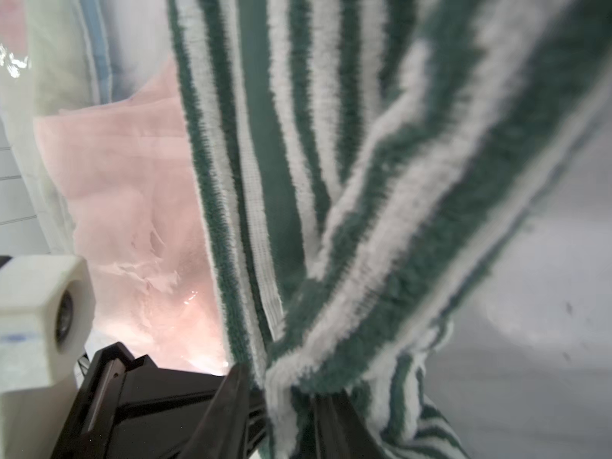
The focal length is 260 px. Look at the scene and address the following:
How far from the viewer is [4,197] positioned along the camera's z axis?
457 millimetres

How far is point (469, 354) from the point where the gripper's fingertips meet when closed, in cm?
11.1

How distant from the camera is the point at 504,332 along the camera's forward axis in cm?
13.8

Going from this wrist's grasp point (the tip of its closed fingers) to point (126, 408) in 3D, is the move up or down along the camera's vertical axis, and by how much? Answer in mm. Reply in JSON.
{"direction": "down", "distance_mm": 22}

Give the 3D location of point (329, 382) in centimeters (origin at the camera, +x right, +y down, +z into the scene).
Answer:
(0.7, 4.6, 8.5)

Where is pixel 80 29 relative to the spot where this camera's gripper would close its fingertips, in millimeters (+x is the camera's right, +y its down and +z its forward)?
(-172, -201, 93)

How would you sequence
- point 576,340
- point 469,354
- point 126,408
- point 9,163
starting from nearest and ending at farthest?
point 126,408
point 576,340
point 469,354
point 9,163

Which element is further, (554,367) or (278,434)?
(554,367)

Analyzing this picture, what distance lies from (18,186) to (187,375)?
658 millimetres

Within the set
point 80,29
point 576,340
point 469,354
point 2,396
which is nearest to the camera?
point 2,396

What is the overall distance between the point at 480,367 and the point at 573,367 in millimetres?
34

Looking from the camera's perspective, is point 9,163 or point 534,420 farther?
point 9,163

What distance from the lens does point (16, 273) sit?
0.220 ft

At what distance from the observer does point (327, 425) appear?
0.223ft

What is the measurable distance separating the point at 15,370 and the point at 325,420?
9.0 cm

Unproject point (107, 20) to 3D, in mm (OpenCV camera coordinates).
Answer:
(-156, -153, 185)

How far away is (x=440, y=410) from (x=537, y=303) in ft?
0.269

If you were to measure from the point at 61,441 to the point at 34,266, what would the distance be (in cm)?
7.2

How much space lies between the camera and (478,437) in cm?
15.7

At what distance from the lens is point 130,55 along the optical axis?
18.6cm

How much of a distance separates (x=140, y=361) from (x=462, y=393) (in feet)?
0.588

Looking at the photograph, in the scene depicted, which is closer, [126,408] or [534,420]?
[126,408]

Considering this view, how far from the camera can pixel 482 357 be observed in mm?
146

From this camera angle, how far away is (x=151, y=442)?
0.309ft

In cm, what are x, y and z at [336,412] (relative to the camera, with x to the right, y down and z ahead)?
(0.8, 4.5, 7.0)

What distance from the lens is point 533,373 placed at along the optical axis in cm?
13.7

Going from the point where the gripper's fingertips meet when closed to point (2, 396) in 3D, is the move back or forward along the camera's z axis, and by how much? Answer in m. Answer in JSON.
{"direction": "back", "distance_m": 0.025}
